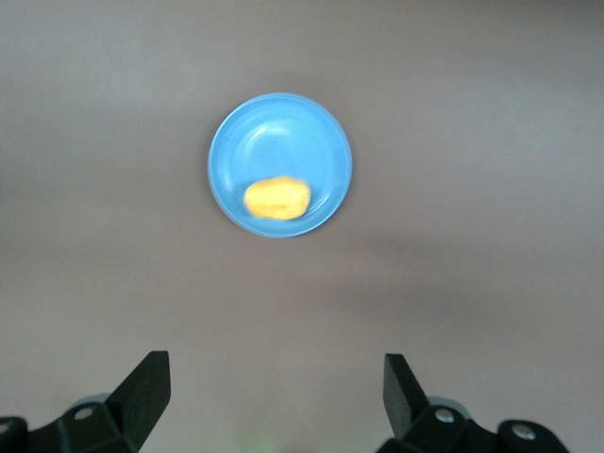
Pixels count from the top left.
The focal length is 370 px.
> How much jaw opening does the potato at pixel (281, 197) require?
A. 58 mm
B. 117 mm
A
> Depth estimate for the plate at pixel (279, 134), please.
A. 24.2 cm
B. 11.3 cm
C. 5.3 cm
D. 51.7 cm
D
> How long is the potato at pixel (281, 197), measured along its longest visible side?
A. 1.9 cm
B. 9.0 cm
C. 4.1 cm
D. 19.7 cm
B
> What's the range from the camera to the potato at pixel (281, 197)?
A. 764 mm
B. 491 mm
B
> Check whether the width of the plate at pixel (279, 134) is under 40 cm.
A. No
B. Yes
B
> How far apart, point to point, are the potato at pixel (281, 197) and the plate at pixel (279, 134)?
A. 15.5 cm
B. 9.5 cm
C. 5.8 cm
B
